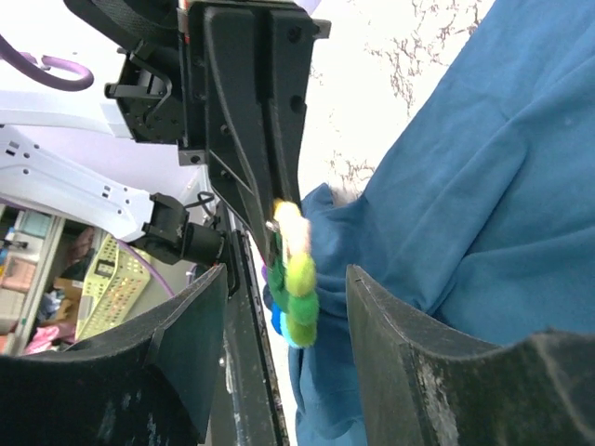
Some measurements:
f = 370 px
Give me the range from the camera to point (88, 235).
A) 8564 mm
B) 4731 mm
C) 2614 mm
C) 2614 mm
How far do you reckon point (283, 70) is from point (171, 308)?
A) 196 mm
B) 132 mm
B) 132 mm
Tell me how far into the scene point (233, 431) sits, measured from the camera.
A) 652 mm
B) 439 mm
B) 439 mm
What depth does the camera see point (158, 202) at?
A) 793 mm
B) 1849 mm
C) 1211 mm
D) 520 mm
D) 520 mm
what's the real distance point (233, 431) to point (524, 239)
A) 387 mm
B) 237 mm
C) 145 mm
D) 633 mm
A) 387 mm
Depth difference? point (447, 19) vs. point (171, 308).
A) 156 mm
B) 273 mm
B) 273 mm
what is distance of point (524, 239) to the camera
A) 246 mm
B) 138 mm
A) 246 mm
